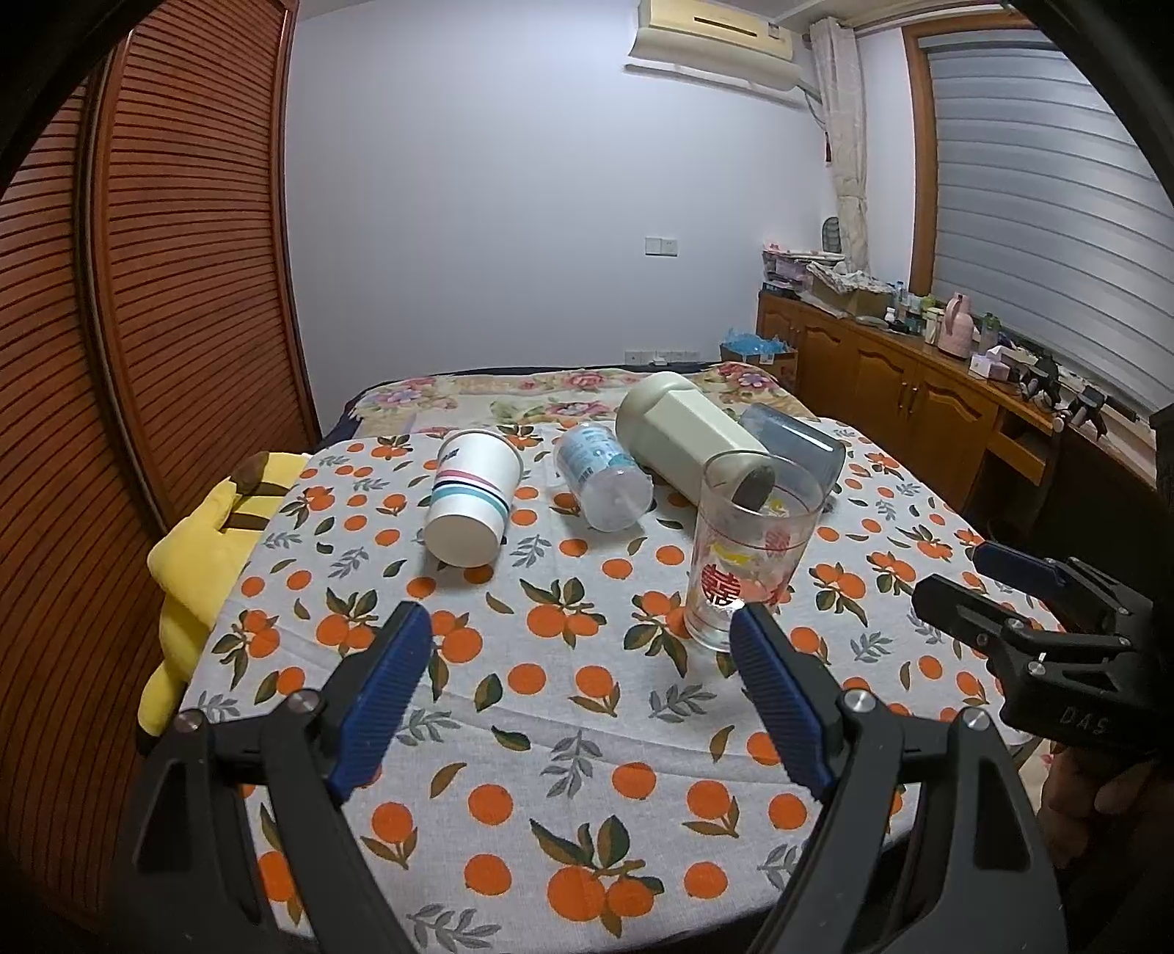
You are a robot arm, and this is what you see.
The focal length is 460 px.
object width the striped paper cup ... 2 inches
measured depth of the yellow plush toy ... 15 inches
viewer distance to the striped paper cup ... 11 inches
